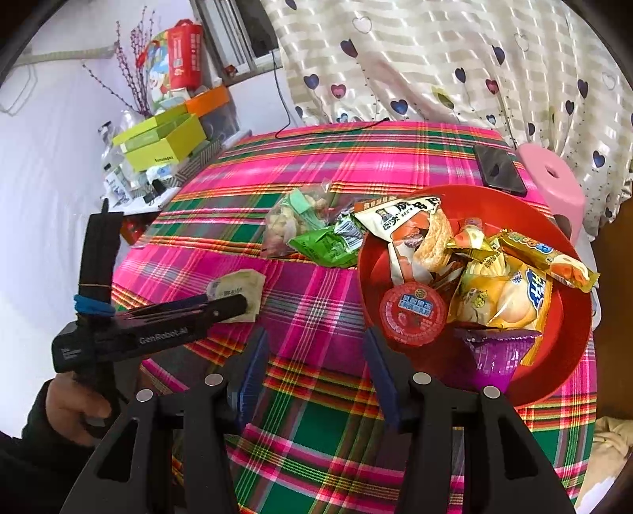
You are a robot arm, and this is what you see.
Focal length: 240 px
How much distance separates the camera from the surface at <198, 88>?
59.9 cm
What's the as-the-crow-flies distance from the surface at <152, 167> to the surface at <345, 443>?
82.4 cm
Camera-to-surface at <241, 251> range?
31.2 cm
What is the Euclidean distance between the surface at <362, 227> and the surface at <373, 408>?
15.2 cm
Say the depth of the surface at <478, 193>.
21.0 cm
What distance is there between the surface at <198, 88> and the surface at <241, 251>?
73.9 cm
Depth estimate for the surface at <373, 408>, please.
15.9 cm
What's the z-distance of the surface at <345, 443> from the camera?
14.6 cm
